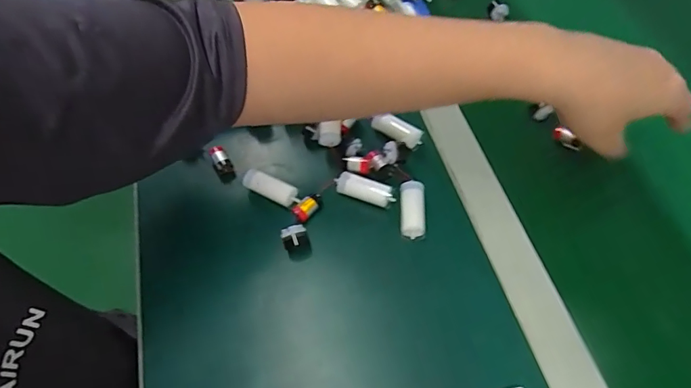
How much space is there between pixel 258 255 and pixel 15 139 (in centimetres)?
23.0

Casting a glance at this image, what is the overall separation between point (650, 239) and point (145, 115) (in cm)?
54.6

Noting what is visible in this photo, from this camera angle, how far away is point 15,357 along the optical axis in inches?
10.08

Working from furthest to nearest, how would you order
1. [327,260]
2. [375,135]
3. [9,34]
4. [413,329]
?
[375,135] → [327,260] → [413,329] → [9,34]

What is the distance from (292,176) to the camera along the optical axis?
468mm

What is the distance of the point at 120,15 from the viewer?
267 mm

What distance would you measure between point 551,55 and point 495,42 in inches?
1.46

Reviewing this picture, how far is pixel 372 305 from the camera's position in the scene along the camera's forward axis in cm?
38.4

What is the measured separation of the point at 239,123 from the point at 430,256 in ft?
0.649

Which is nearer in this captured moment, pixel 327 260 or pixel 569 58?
pixel 569 58

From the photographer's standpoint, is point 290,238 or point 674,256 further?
point 674,256

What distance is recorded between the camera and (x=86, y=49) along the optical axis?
0.240 meters

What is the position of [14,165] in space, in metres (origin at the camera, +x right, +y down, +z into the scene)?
(-0.163, -0.014, 0.228)

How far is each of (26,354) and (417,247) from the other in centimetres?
28.5

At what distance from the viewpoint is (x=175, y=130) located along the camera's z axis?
28.0 cm

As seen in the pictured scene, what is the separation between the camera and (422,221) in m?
0.395

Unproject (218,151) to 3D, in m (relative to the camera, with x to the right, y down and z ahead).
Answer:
(-0.123, -0.041, 0.443)

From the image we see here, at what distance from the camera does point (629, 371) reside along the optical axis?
1.731 ft

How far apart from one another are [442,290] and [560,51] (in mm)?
208

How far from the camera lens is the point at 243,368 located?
1.163 ft

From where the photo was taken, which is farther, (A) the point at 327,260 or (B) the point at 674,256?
(B) the point at 674,256

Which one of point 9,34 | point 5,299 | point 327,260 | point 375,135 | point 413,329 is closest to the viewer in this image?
point 9,34

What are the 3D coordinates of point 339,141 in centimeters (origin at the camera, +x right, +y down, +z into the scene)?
(-0.6, -5.1, 43.9)
